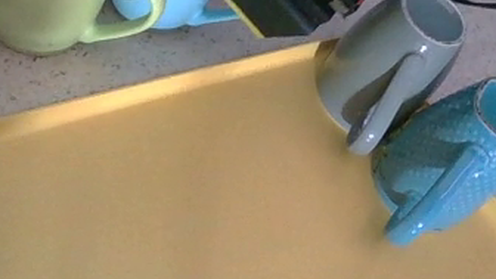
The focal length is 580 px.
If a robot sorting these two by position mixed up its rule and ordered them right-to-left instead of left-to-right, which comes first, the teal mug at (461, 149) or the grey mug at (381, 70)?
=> the teal mug
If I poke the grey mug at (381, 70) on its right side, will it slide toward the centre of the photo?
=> yes
